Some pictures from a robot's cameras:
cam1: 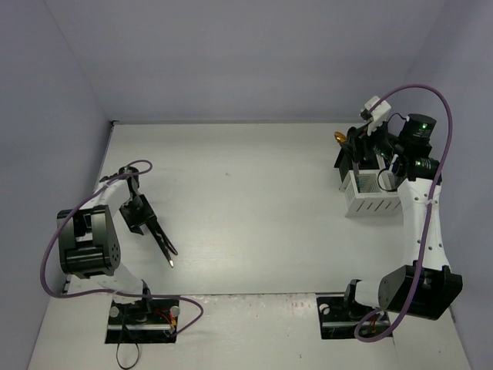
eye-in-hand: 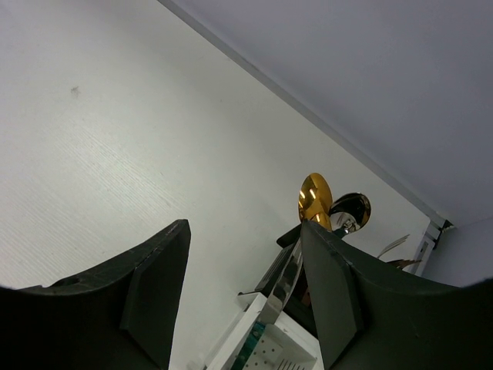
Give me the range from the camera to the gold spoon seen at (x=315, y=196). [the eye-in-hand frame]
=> 33.5 centimeters.
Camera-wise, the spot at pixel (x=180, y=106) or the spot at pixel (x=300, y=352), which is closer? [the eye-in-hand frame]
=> The spot at pixel (x=300, y=352).
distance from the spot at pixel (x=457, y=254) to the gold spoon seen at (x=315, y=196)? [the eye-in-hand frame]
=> 36.7 centimeters.
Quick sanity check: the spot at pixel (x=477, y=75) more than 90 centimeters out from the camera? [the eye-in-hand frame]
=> No.
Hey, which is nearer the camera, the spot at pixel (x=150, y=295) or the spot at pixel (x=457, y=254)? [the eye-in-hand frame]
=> The spot at pixel (x=150, y=295).
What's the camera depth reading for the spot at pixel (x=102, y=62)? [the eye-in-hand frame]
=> 52.5 centimeters.
